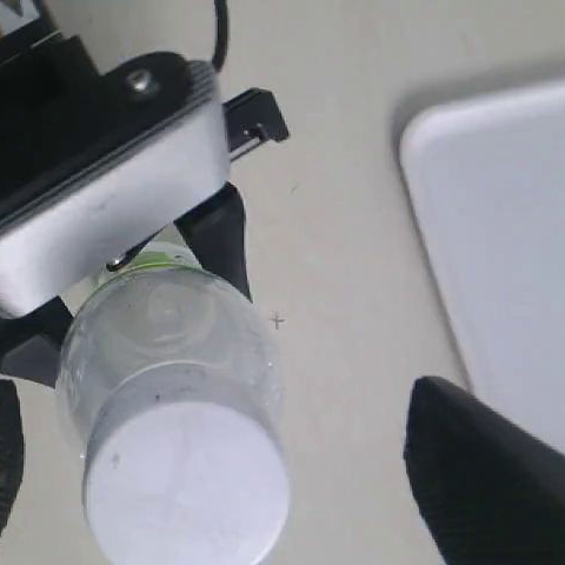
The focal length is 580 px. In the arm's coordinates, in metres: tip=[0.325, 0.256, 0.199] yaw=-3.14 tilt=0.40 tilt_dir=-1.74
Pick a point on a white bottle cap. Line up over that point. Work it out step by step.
White bottle cap: pixel (186, 485)
Going straight down, the gripper lands at: (218, 422)
Error right in the image ≈ -0.007 m
Error up in the image ≈ -0.009 m
Image right, in the arm's axes = (cos(yaw), sin(yaw)) = (cos(-3.14), sin(-3.14)) = (-1.000, -0.002)
Image up, in the arm's axes = (-sin(yaw), cos(yaw)) = (0.002, -1.000)
Move = error right × image right + error up × image up = -0.007 × (-1.000, -0.002) + (-0.009) × (0.002, -1.000) = (0.007, 0.009) m
New position = tip + move = (0.325, 0.256) + (0.007, 0.009) = (0.332, 0.265) m
Length of the move = √(0.007² + 0.009²) = 0.011 m
Lined up before moving (within 0.02 m)? 0.011 < 0.02, so yes
